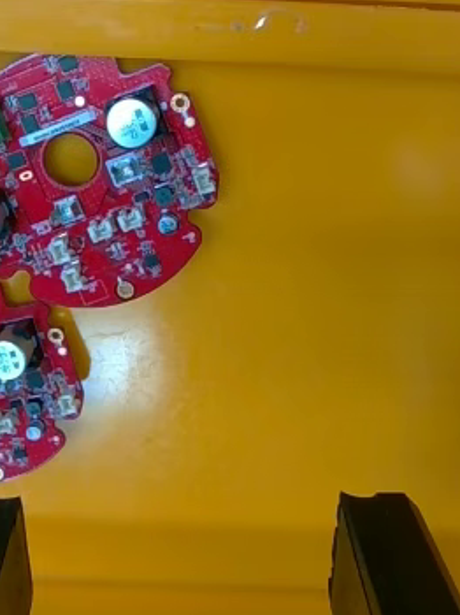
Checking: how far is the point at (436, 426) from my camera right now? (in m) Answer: 0.309 m
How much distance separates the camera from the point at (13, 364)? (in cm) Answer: 25.6 cm
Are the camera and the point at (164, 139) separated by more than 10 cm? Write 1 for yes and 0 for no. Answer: 1
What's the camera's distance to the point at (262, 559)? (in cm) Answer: 34.9 cm
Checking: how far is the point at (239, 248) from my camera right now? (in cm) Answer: 25.8 cm
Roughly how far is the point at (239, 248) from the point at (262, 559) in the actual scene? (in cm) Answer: 16.6 cm
